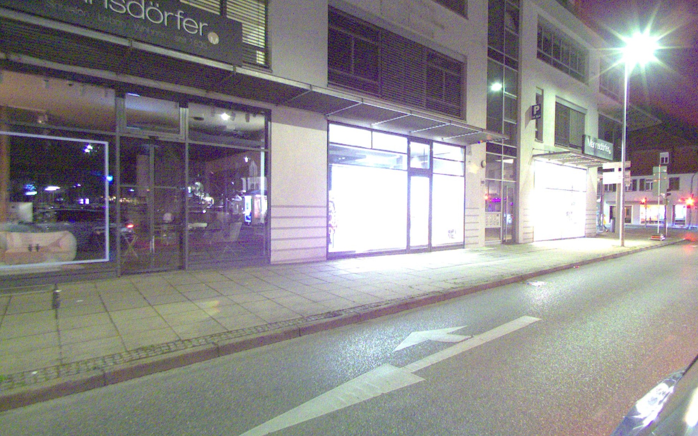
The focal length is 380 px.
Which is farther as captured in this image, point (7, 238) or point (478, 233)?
point (478, 233)

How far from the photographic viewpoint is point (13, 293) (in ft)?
18.1

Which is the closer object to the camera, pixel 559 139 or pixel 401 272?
pixel 401 272

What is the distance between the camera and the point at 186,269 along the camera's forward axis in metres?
7.49

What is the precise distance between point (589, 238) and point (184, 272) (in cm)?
1901

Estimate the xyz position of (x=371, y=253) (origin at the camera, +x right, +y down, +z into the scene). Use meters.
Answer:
(0.63, 0.97, 10.65)

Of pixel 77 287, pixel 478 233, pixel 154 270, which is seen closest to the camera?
pixel 77 287

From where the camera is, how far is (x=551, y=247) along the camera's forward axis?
1396cm

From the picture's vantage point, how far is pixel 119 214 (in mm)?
6844

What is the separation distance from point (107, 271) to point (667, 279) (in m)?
11.6

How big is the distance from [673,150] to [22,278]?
2189 inches

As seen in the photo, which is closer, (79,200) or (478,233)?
(478,233)

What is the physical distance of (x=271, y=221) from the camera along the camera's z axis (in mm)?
8639

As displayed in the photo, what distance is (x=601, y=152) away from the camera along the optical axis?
17.0 meters

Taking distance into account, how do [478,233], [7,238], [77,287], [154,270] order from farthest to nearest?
[478,233] → [7,238] → [154,270] → [77,287]

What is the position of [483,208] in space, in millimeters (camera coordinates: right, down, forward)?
(5051, -350, 14149)

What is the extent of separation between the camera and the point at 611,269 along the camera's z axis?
32.1ft

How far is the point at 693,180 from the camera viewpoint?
4077 cm

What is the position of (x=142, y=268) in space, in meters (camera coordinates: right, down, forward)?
(-4.26, 1.00, 7.73)

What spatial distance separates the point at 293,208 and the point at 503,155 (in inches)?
391

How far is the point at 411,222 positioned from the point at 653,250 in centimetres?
1049

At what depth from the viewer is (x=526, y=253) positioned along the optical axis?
12.3 m

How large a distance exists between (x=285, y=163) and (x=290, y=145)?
1.47 ft
